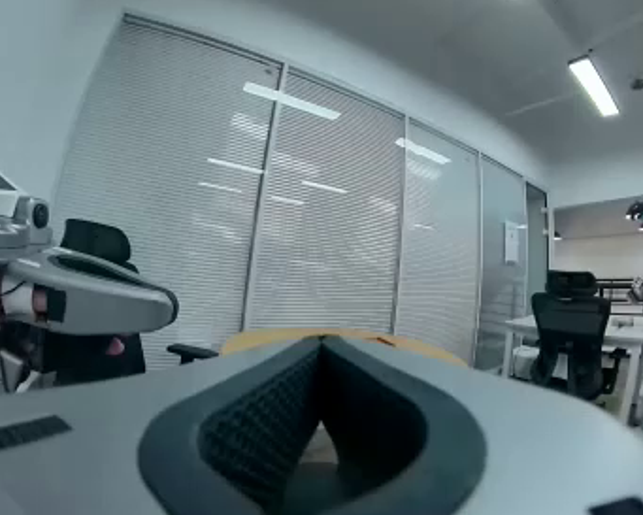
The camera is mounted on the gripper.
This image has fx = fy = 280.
Give me the range from the camera to the surface at column 551, row 87. Answer in m. Format: JSON Answer: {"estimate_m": 2.59}
What's the depth of the surface at column 402, row 329 in this frame? Answer in m. Format: JSON Answer: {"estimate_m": 2.19}
What's the spatial distance between the surface at column 148, row 174 and the surface at column 402, row 329? Answer in m. Format: JSON Answer: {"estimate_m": 2.02}
Kindly provide the distance between the surface at column 246, row 146 and the surface at column 308, row 234. Answer in m. Format: JSON Answer: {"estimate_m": 0.67}
distance from camera to the surface at column 442, row 51? Answer in m. Format: JSON Answer: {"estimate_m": 2.36}
Relative to the camera, is the surface at column 148, row 174 farther off than the surface at column 308, row 234? Format: JSON Answer: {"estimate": false}
From the camera, how far is the surface at column 496, row 302? Answer in m. Format: JSON Answer: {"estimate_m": 2.83}
